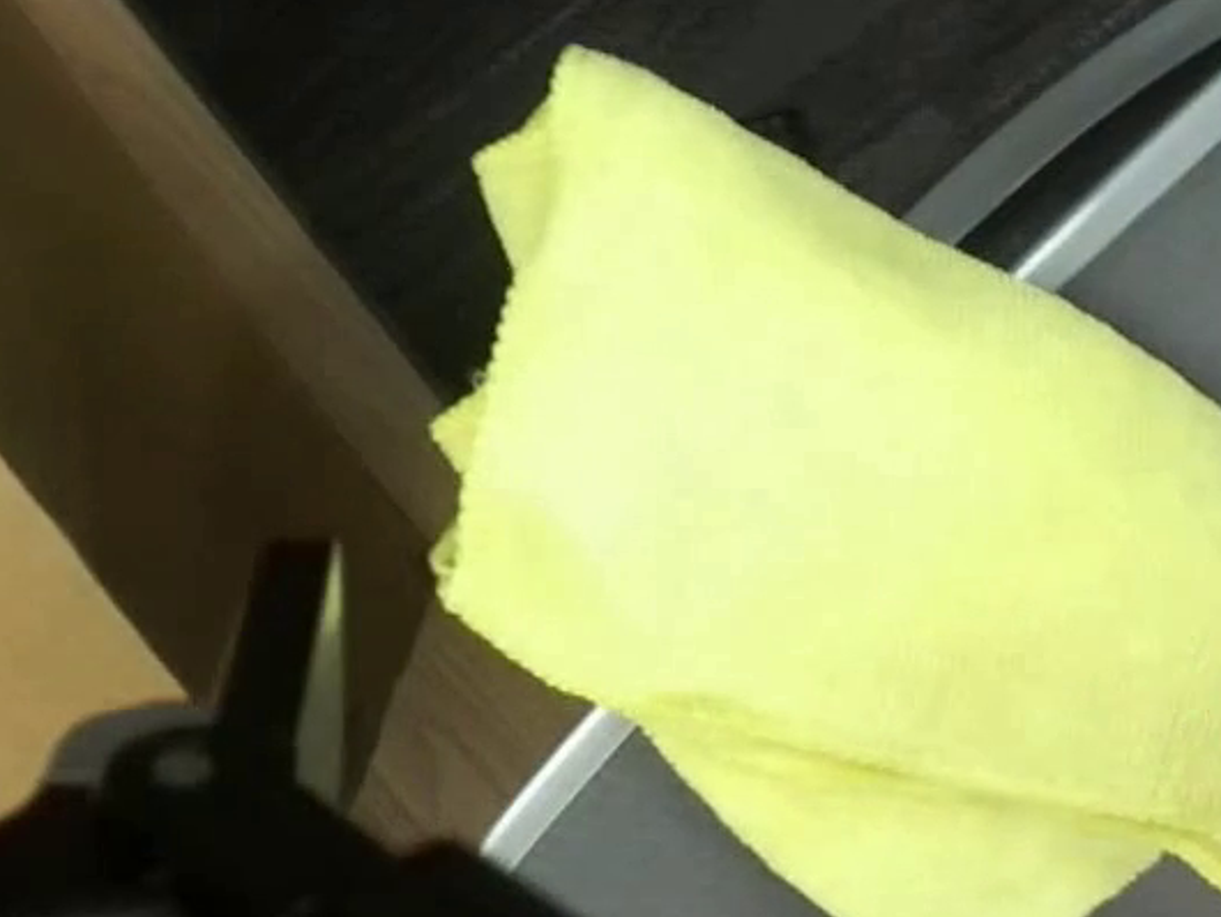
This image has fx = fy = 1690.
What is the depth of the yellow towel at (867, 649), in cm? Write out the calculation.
Real span ≈ 10.6 cm
Endpoints: (739, 838), (1092, 318)
Span in the image = √((1092 - 739)² + (838 - 318)²) = 628 px
Distance = focal length × real span / span in the image = 1690 × 10.6 / 628 = 28.5 cm
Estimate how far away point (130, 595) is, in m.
0.400
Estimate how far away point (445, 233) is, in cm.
139.5
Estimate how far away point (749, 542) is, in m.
0.268
